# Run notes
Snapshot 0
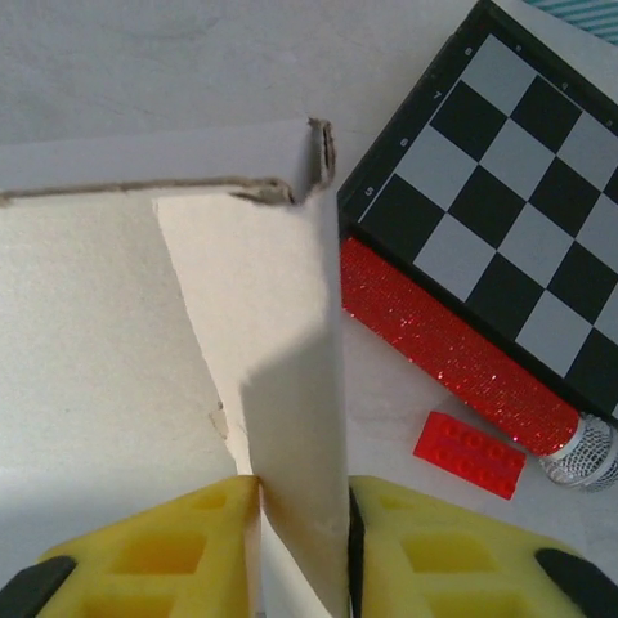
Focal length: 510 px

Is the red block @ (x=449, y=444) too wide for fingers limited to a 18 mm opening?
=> yes
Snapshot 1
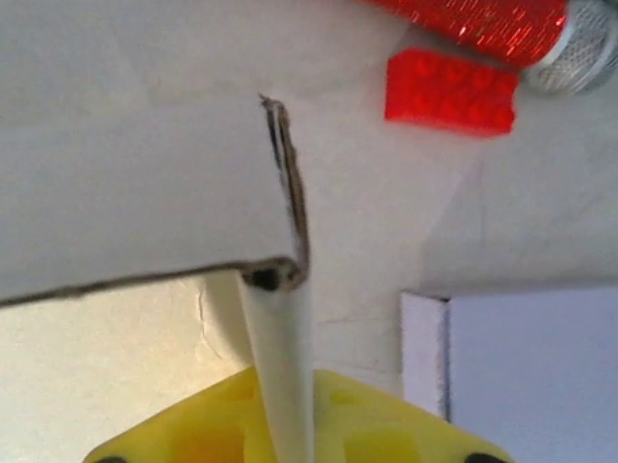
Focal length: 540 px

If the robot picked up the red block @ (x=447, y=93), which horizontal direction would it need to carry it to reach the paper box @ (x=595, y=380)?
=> right
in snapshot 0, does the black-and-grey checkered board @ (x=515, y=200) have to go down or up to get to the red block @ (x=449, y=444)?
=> down
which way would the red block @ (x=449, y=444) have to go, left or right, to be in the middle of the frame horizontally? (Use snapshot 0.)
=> left
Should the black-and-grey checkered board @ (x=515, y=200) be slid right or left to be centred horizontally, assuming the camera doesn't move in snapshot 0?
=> left
